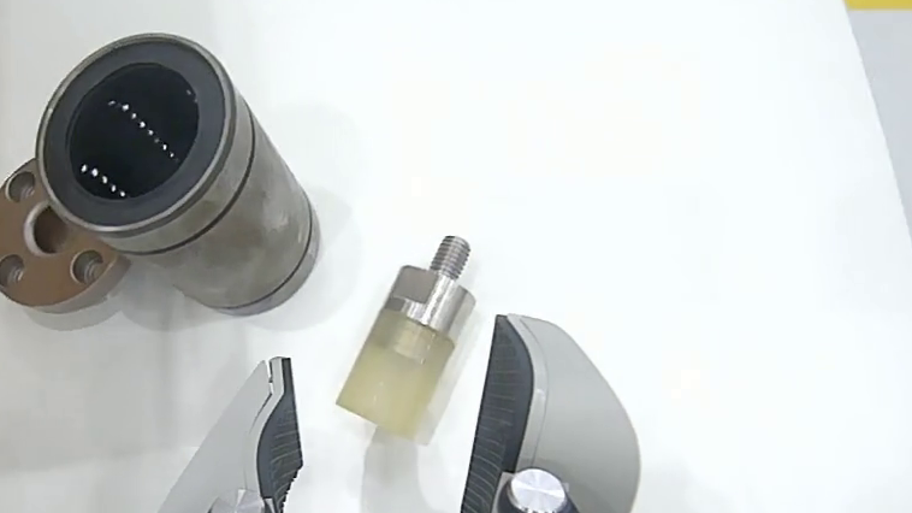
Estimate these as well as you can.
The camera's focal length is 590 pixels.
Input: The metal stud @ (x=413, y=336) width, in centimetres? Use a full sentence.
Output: For the metal stud @ (x=413, y=336), the width is 2.4 cm.
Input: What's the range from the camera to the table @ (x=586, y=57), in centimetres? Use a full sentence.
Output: The distance from the camera to the table @ (x=586, y=57) is 19.7 cm.
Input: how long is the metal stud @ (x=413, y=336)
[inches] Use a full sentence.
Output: The length of the metal stud @ (x=413, y=336) is about 2.4 in.
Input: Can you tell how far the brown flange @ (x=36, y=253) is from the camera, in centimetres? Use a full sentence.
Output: The camera sees the brown flange @ (x=36, y=253) at a depth of 19.5 cm.
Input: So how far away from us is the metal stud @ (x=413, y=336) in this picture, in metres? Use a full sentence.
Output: In camera coordinates, the metal stud @ (x=413, y=336) has a depth of 0.169 m.
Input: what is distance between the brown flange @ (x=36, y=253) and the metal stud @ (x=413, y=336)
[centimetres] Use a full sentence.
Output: In the real scene, the brown flange @ (x=36, y=253) and the metal stud @ (x=413, y=336) are separated by 13.0 cm, point to point.
